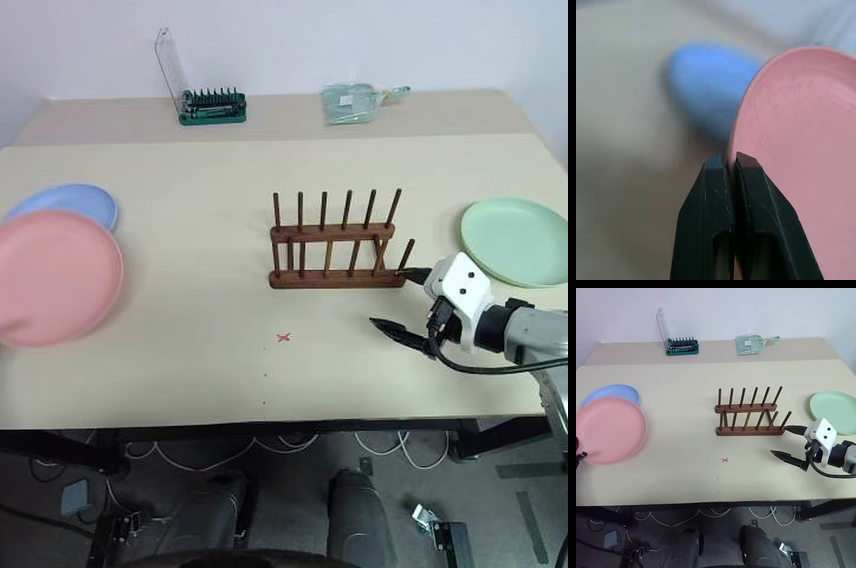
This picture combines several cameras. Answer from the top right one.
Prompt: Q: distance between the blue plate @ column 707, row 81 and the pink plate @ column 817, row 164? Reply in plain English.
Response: Going straight from the blue plate @ column 707, row 81 to the pink plate @ column 817, row 164 covers 13.8 cm.

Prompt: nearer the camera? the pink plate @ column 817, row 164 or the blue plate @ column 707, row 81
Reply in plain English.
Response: Measured from the camera, the closer of the pink plate @ column 817, row 164 and the blue plate @ column 707, row 81 is the pink plate.

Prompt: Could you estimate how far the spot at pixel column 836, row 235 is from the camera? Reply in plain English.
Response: From where the picture was taken, the spot at pixel column 836, row 235 is about 13.2 cm away.

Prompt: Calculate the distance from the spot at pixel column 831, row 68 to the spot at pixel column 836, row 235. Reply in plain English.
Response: Measured in 3D, the distance from the spot at pixel column 831, row 68 to the spot at pixel column 836, row 235 is 11.6 cm.

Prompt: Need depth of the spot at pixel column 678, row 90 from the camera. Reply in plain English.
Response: In this image, the depth of the spot at pixel column 678, row 90 is roughly 21.2 cm.

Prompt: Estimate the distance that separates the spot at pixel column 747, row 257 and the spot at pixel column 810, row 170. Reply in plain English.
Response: The Euclidean distance from the spot at pixel column 747, row 257 to the spot at pixel column 810, row 170 measures 9.5 cm.

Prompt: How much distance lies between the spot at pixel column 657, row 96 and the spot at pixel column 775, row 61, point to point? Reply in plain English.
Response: Measured point to point, the spot at pixel column 657, row 96 and the spot at pixel column 775, row 61 are 10.5 cm apart.

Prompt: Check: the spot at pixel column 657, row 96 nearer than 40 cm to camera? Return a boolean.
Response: true

